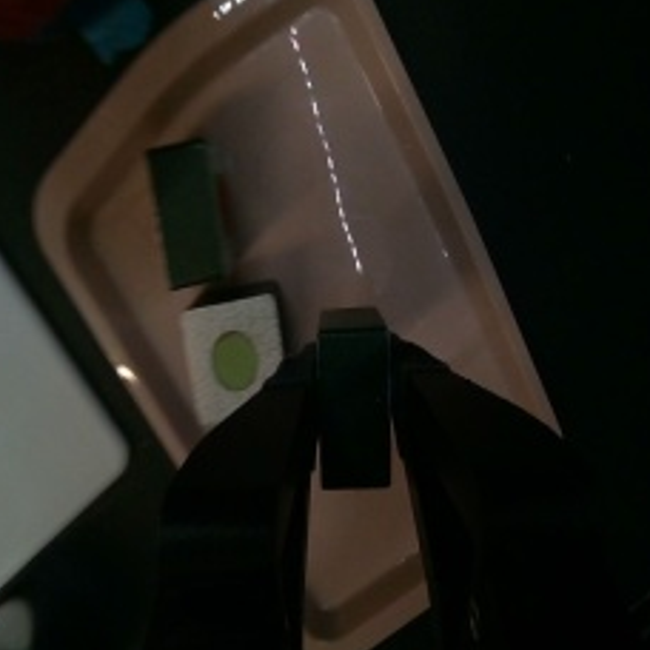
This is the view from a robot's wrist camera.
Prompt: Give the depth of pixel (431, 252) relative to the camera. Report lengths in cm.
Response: 19.7 cm

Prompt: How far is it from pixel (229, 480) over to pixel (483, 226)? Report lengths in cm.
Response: 15.9 cm

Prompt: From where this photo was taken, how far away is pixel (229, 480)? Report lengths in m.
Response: 0.077 m

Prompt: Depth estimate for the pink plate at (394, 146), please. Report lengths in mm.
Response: 188 mm

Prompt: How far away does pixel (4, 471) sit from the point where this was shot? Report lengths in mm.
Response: 196 mm

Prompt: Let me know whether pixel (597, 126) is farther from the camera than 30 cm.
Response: nope

